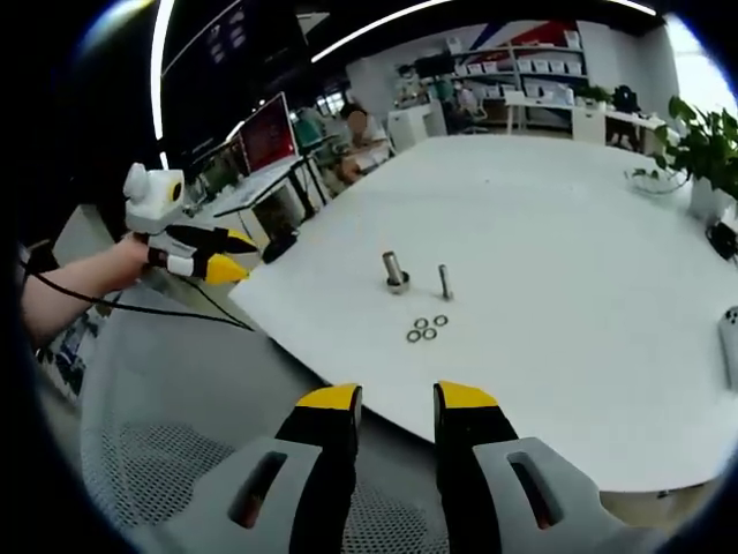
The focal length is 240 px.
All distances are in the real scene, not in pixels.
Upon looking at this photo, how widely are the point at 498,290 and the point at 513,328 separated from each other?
0.067 m

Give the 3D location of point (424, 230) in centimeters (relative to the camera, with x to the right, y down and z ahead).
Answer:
(7.7, -9.5, 48.6)

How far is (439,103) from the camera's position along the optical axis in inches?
126.45

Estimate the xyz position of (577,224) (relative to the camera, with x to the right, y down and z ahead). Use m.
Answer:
(0.365, -0.101, 0.357)

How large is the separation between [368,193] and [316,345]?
0.543 metres

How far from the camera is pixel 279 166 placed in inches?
28.97

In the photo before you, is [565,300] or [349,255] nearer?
[565,300]

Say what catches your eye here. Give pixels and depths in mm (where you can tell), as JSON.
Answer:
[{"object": "white mesh chair", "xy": [173, 439]}, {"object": "stud", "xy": [394, 272], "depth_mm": 355}, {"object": "monitor", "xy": [268, 133], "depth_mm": 688}]

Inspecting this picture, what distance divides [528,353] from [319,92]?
19.076 ft

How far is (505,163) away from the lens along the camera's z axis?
0.647 m

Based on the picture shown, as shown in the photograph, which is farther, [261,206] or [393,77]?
[393,77]

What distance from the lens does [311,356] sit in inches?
13.21

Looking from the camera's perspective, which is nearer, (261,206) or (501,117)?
(261,206)

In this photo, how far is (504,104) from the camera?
3493 millimetres

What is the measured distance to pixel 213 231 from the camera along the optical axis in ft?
0.841

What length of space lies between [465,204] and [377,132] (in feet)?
6.744

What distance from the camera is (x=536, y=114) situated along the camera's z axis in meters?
3.275

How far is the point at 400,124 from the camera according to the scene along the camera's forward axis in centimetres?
307.0
